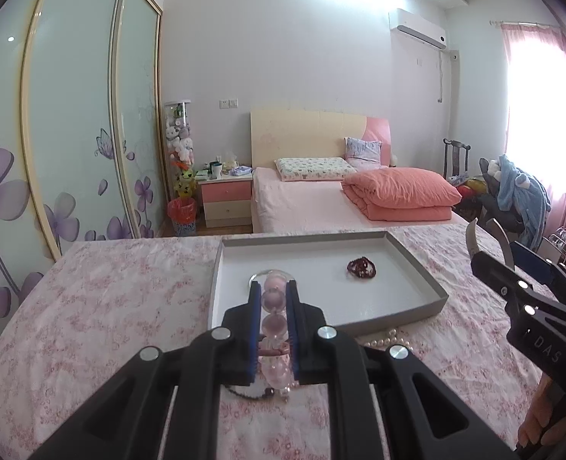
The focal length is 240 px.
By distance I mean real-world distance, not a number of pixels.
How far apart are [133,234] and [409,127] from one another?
3002 mm

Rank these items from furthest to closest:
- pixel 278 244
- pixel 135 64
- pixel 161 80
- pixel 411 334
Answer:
pixel 161 80, pixel 135 64, pixel 278 244, pixel 411 334

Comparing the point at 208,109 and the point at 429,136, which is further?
the point at 429,136

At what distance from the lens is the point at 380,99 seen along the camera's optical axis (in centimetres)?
213.0

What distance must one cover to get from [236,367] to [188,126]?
2156 millimetres

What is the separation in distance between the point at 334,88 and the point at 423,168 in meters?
1.558

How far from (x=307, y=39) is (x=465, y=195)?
7.139ft

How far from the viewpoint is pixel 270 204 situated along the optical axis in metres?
1.448

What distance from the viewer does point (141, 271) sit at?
36.1 centimetres

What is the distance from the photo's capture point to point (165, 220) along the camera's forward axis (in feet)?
6.852

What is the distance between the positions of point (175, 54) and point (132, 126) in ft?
3.145

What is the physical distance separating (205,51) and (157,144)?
1.026 metres

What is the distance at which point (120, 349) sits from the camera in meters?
0.215

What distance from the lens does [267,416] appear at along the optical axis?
6.76 inches

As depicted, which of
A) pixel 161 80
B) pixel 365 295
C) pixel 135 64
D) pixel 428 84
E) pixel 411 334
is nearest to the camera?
pixel 411 334

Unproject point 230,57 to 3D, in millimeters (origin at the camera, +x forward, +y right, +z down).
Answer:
(1730, -473, -1619)

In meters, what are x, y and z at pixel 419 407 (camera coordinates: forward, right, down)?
(0.041, 0.037, 0.047)

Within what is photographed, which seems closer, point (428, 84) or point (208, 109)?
point (208, 109)

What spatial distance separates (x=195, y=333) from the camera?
261 mm

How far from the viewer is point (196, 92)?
1.828 m

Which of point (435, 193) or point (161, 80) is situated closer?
point (435, 193)

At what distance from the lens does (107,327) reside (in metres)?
0.239

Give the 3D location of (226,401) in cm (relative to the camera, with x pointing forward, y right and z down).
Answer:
(18.3, -5.5, 17.2)
